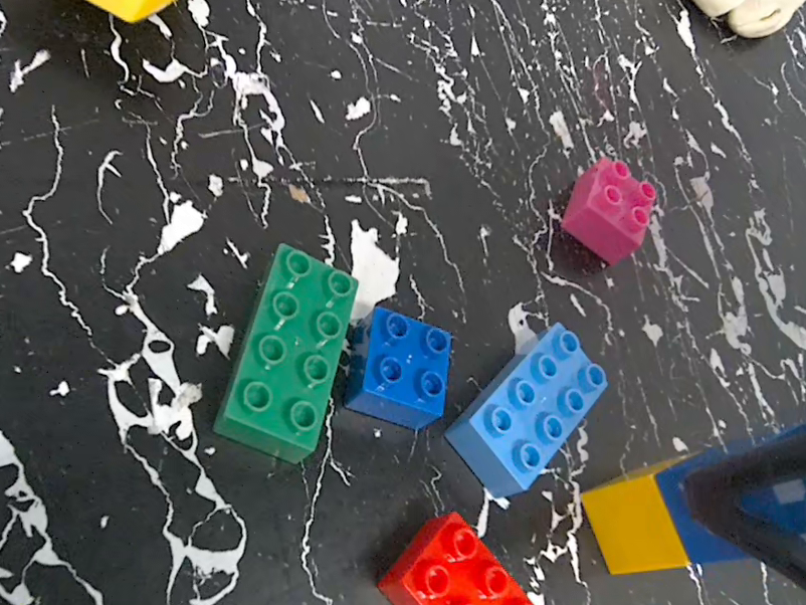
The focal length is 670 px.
I'm curious how wide the pink brick seen at column 609, row 211 is. Measure in mm. -> 37 millimetres
Between the yellow brick seen at column 629, row 517 and the green brick seen at column 287, row 354, which is at greater depth? -> the yellow brick
Is the green brick seen at column 287, row 354 more than 14 millimetres wide, edge to edge? True or false? -> true
Need the green brick seen at column 287, row 354's length. Measure in mm. -> 65 millimetres
